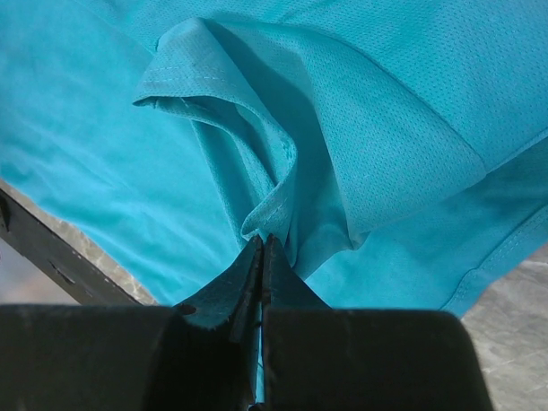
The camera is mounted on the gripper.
Depth check: which is nearer the camera, the point at x=429, y=270 or the teal t-shirt at x=405, y=104?

teal t-shirt at x=405, y=104

7.2 inches: is the point at x=447, y=9 farther than that from the camera?

no

What is the distance between the camera and the point at x=483, y=5, in inches? Leave out the unit.

5.2

Give the depth of the point at x=504, y=304 relative to the camera. [inches] Leave out the unit.

7.6

In this image, which is closer: the point at x=63, y=205 or the point at x=263, y=232?

point at x=263, y=232

